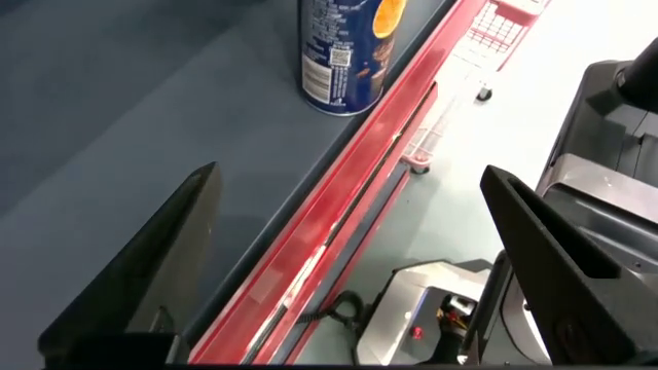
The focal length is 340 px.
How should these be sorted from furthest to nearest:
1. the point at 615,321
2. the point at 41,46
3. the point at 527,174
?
the point at 527,174
the point at 41,46
the point at 615,321

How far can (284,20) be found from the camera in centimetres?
29.8

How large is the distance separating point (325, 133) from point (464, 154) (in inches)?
49.72

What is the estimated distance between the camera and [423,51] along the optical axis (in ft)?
0.951

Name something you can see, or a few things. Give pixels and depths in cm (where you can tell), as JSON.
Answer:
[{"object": "red shelf lip", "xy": [339, 226]}, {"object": "blue can", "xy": [344, 51], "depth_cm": 20.6}]

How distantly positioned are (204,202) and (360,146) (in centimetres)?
16.5

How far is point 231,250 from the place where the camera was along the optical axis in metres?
0.206

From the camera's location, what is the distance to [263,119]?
25.1 centimetres

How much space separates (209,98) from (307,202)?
11.7cm

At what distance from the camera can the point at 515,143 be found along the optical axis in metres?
1.418

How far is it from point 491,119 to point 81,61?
151.3 cm

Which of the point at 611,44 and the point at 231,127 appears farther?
the point at 611,44

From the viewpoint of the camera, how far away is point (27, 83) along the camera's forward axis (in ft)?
0.839

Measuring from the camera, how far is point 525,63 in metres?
1.603

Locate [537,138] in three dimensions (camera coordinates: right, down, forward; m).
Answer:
(0.903, -0.239, 1.437)

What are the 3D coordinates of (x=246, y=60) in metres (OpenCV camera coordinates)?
(-0.067, -0.110, 0.275)

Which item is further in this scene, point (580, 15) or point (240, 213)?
point (580, 15)

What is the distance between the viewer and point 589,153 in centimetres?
42.9
